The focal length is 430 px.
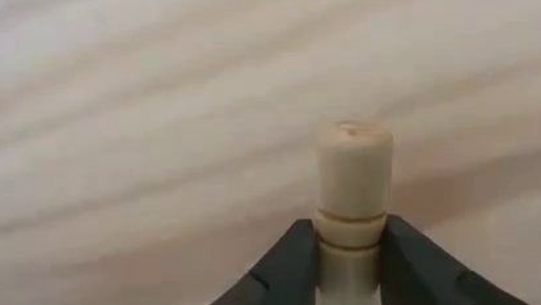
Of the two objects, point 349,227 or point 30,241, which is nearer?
point 349,227

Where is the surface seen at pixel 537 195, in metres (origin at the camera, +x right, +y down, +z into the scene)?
(0.089, 0.014, 0.133)

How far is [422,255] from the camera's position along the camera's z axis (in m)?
0.079

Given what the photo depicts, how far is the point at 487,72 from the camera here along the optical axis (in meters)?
0.140

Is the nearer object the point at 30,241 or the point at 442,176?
the point at 442,176

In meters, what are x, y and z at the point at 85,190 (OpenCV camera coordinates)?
(-0.080, 0.017, 0.190)

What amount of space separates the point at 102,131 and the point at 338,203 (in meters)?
0.130

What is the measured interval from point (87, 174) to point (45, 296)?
58 mm

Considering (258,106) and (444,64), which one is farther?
(258,106)

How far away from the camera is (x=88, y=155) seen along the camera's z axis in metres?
0.191

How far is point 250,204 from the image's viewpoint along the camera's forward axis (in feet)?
0.543

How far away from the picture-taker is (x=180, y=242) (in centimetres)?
17.5

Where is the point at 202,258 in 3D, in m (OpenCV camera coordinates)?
(-0.027, 0.042, 0.171)

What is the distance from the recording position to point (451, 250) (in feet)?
0.464

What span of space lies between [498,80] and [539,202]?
43 millimetres

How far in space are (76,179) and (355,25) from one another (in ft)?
0.443

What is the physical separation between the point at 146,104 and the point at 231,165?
0.047 m

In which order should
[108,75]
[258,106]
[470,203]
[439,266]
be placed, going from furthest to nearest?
[108,75] → [258,106] → [470,203] → [439,266]

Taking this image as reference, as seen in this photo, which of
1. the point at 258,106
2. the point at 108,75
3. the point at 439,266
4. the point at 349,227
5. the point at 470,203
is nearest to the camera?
the point at 439,266

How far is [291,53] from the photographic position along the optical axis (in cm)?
16.3

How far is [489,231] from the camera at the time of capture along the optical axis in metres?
0.138

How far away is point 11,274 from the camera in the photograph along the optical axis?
0.201 meters
